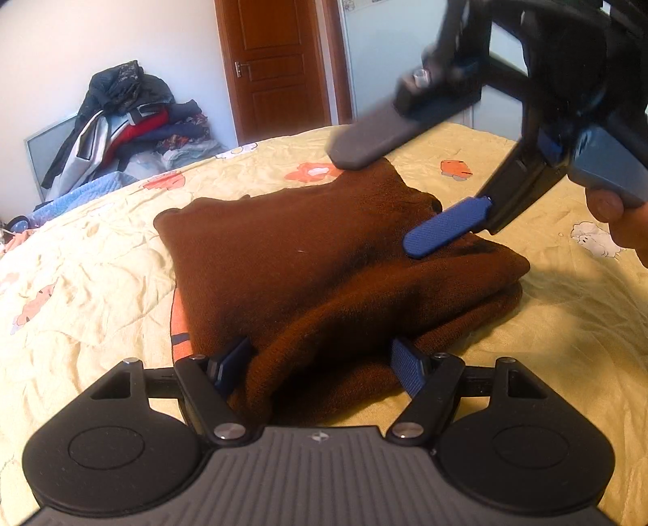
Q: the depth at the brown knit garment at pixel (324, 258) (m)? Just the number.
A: 0.174
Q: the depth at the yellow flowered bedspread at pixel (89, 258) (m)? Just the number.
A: 0.309
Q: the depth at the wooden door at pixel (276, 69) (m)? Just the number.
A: 2.161
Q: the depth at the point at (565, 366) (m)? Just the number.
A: 0.124
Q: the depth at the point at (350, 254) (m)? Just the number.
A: 0.176
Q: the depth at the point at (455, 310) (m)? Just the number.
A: 0.142
